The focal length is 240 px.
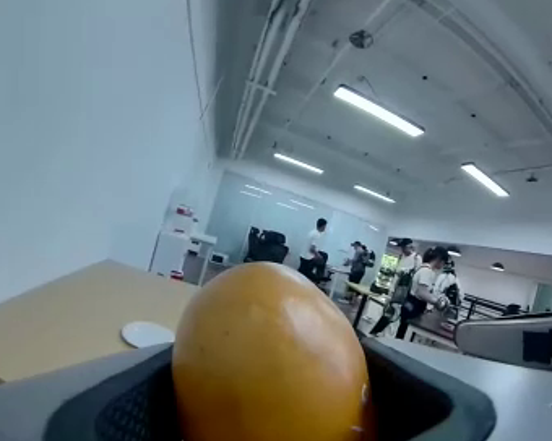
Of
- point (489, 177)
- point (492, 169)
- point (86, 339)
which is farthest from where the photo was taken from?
point (492, 169)

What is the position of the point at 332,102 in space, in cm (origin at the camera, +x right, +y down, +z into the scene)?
(92.8, -194.5, 377.8)

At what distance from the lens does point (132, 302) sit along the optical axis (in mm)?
775

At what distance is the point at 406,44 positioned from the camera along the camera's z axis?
209.9cm

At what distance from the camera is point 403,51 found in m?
2.203

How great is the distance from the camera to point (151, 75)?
0.933 metres

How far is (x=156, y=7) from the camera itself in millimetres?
691

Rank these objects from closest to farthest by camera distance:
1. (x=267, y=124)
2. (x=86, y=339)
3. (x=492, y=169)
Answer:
(x=86, y=339) < (x=492, y=169) < (x=267, y=124)

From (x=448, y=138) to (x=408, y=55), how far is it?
6.058 ft

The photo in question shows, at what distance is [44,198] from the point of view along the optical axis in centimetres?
53.0

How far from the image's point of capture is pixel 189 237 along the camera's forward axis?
2316 mm

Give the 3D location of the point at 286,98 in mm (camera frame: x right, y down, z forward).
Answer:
(195, -2197, 4120)

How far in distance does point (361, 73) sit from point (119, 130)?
3.077 m

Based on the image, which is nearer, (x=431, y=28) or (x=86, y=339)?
(x=86, y=339)

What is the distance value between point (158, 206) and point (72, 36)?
63.79 inches

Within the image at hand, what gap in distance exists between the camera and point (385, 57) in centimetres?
240.6

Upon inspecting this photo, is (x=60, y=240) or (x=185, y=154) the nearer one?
(x=60, y=240)

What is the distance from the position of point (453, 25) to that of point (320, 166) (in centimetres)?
388.7

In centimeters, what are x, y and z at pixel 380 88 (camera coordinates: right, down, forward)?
(144.5, -182.3, 300.4)

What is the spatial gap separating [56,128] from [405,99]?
3.770m

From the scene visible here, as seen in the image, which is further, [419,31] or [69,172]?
[419,31]

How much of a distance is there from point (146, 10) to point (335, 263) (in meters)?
5.379

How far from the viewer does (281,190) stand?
524.8 cm
